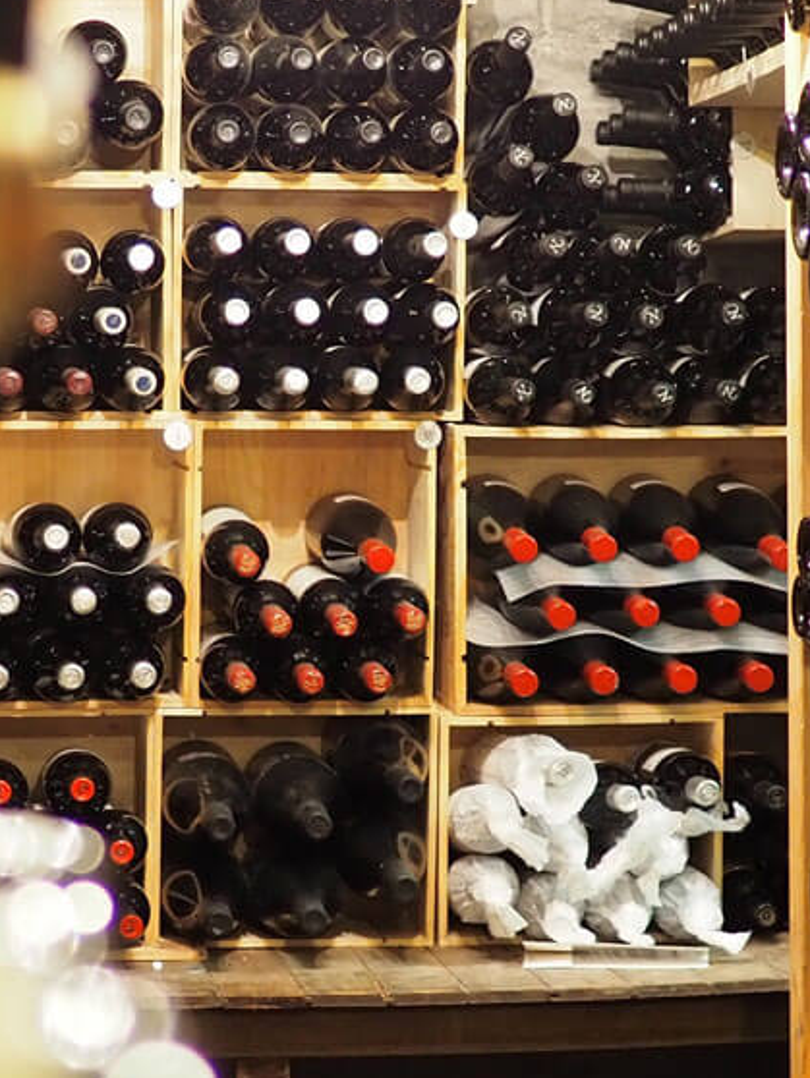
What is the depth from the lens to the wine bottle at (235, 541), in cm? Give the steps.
Opposite edges: (234, 507), (234, 585)
Actual size across the view ≈ 15.7 cm
Apparent size = 585 − 507 = 78 px
Focal length ≈ 2420 px
Depth = focal length × actual size ÷ apparent size = 2420 × 15.7 ÷ 78 = 487.1 cm
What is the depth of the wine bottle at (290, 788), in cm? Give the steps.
Opposite edges: (290, 742), (290, 841)
Actual size across the view ≈ 19.6 cm
Apparent size = 841 − 742 = 99 px
Depth = focal length × actual size ÷ apparent size = 2420 × 19.6 ÷ 99 = 479.1 cm
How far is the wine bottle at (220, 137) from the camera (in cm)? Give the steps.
Opposite edges: (187, 137), (255, 137)
Actual size across the view ≈ 13.5 cm
Apparent size = 255 − 187 = 68 px
Depth = focal length × actual size ÷ apparent size = 2420 × 13.5 ÷ 68 = 480.4 cm
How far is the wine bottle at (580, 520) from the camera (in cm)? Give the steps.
Opposite edges: (531, 513), (616, 514)
Actual size across the view ≈ 17.6 cm
Apparent size = √((616 − 531)² + (514 − 513)²) = 85 px
Depth = focal length × actual size ÷ apparent size = 2420 × 17.6 ÷ 85 = 501.1 cm
